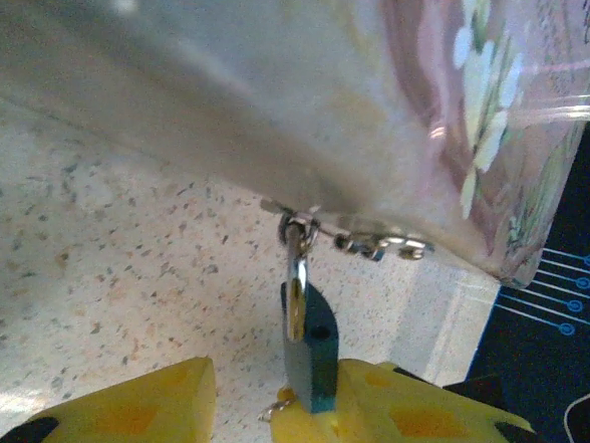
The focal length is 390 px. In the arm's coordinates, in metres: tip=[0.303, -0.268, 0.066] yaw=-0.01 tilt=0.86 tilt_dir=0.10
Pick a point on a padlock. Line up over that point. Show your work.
Padlock: at (311, 347)
Going straight down, the gripper lands at: (147, 299)
Gap right in the picture ≈ 0.007 m
Gap up in the picture ≈ 0.008 m (as if seen from straight overhead; perspective puts the point's pixel below the landing spot)
Picture right, in the arm's axes = (cos(yaw), sin(yaw)) = (cos(-0.01), sin(-0.01)) = (1.000, -0.010)
Picture up, in the arm's axes = (-sin(yaw), cos(yaw)) = (0.010, 1.000)
Move = gap right · picture right + gap up · picture up = 0.007 · (1.000, -0.010) + 0.008 · (0.010, 1.000) = (0.007, 0.008) m
Target = tip + move = (0.303, -0.268) + (0.007, 0.008) = (0.310, -0.260) m
Length of the move = √(0.007² + 0.008²) = 0.011 m
Already lined up (within 0.02 m)? 0.011 < 0.02, so yes
